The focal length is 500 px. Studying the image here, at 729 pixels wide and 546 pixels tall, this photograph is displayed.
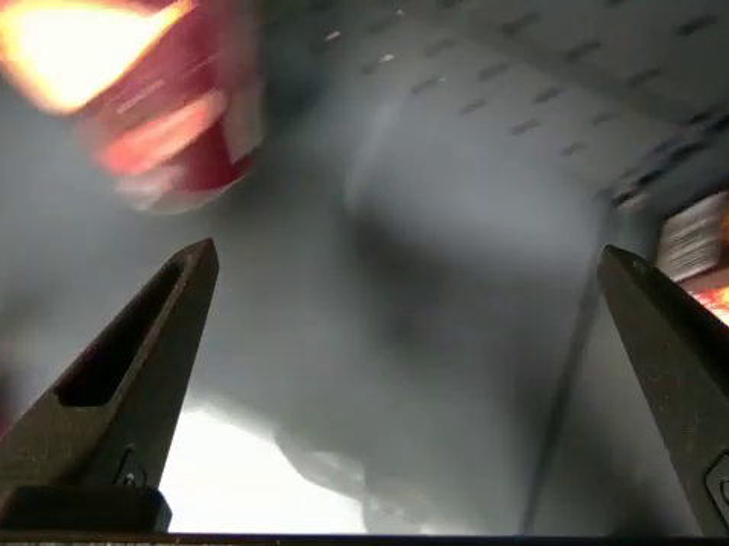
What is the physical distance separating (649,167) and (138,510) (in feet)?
0.778

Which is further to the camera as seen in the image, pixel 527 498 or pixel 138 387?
pixel 527 498

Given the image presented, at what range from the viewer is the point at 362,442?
0.679 ft

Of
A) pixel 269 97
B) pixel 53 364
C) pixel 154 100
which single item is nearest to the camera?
pixel 154 100

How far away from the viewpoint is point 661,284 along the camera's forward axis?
0.104 meters

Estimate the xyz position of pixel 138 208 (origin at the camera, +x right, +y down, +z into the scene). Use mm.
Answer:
(-100, -29, 223)

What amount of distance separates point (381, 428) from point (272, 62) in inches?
7.20

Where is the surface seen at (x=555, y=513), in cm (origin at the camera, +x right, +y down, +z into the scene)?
(8.1, 10.2, 20.8)

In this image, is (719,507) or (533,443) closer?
(719,507)

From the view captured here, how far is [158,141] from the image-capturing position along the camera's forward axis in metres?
0.179

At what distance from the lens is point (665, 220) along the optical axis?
0.237 m

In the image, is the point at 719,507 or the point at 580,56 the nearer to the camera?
the point at 719,507

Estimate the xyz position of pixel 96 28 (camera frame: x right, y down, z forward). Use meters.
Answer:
(-0.072, -0.066, 0.134)

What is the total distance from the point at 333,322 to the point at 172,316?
4.82 inches

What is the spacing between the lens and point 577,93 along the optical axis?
20.0 cm

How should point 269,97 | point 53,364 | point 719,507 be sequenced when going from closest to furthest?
point 719,507
point 53,364
point 269,97

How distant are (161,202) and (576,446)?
20.9 cm

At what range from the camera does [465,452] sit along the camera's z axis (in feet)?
0.689

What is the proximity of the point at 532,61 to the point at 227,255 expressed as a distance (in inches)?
5.92

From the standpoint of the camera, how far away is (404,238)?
23.2cm

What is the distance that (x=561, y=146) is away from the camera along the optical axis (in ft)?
0.755

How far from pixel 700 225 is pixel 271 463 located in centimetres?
21.0

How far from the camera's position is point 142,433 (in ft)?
0.279
